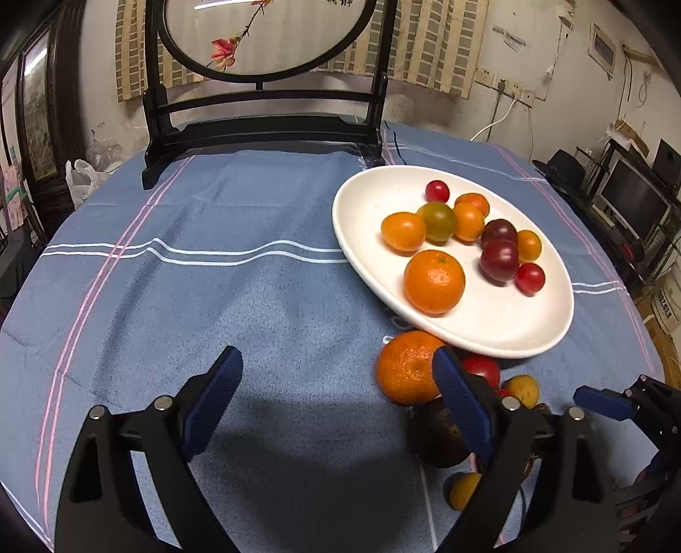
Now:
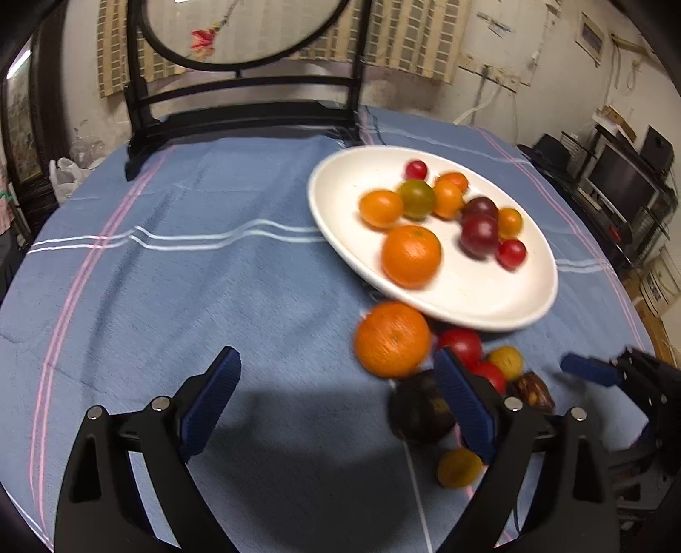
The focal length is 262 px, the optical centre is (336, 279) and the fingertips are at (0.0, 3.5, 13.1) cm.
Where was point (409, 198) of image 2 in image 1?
[431, 221]
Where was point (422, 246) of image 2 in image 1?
[445, 272]
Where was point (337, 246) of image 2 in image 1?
[359, 268]
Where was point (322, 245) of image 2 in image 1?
[344, 267]
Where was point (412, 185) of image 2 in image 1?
[434, 207]
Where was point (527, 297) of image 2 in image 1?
[544, 323]
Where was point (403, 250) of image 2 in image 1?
[426, 277]
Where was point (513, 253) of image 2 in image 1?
[532, 278]
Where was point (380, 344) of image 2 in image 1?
[401, 371]
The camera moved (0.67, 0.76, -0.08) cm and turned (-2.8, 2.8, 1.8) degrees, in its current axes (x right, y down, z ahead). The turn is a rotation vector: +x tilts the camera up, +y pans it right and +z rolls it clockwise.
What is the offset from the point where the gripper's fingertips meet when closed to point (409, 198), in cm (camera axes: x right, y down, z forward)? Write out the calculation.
Same point in image 1: (431, 221)
Lens distortion: small
Corrected for the turn = (431, 221) rotated by (2.8, -2.8, -1.8) degrees = (416, 206)
Disparity in y = 206 − 198 = 8 px, too small to triangulate
Estimated depth ≈ 22.3 cm
Right of the camera ≈ 6.6 cm
Down from the camera ≈ -7.3 cm
Offset = (right, down, depth) − fingertips = (6.6, -7.3, 22.3) − (0.0, 3.5, 13.1) = (6.6, -10.8, 9.2) cm
Between the fingers? no
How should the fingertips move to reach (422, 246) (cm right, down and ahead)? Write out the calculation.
Same point in image 1: (445, 272)
Lens distortion: too large to triangulate
Estimated depth ≈ 16.5 cm
Right of the camera ≈ 5.7 cm
Down from the camera ≈ -2.2 cm
Offset = (right, down, depth) − fingertips = (5.7, -2.2, 16.5) − (0.0, 3.5, 13.1) = (5.7, -5.7, 3.4) cm
Between the fingers? no
